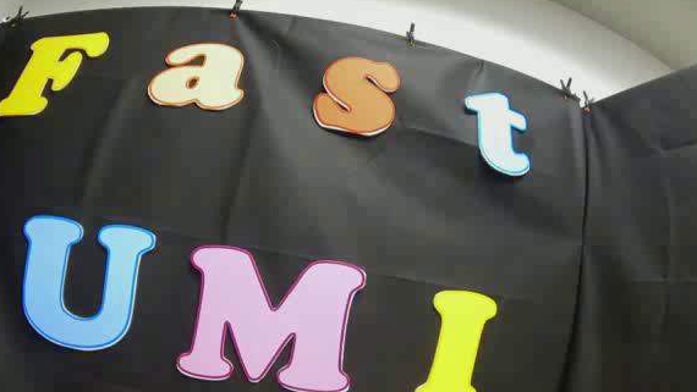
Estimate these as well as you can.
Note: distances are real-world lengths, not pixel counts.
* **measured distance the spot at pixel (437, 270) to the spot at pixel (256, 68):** 68.6 cm
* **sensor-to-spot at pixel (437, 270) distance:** 82.5 cm
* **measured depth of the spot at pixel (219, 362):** 67.4 cm
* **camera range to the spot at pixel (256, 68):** 91.0 cm
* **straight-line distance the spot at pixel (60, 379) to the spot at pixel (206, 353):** 35.6 cm
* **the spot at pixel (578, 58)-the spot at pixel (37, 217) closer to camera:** The spot at pixel (37, 217)
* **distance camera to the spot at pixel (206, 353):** 67.4 cm
